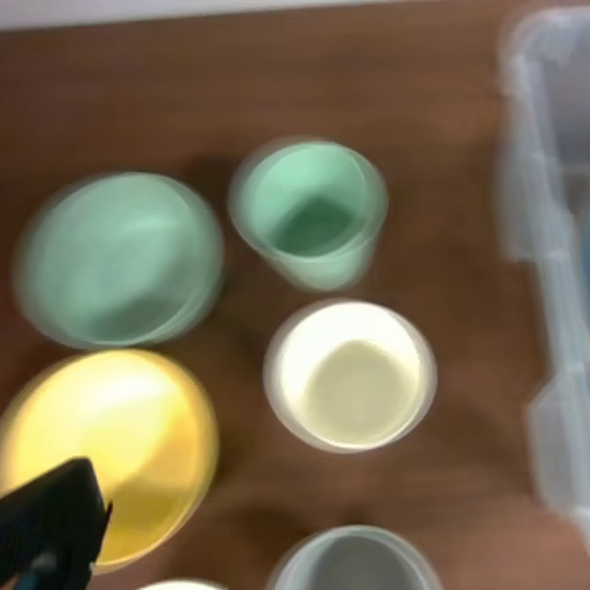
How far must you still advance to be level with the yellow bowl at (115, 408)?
Looks like 211 mm.
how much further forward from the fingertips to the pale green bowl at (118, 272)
289 mm along the approach axis.
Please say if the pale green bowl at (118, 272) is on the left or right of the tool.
Pretty sure it's left.
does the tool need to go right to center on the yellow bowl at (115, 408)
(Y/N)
N
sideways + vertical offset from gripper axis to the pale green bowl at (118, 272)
You'd move 180 mm to the left and 85 mm down.
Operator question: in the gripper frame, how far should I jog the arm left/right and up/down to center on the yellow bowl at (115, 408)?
The in-plane displacement from the gripper axis to the yellow bowl at (115, 408) amounts to 163 mm to the left and 149 mm down.
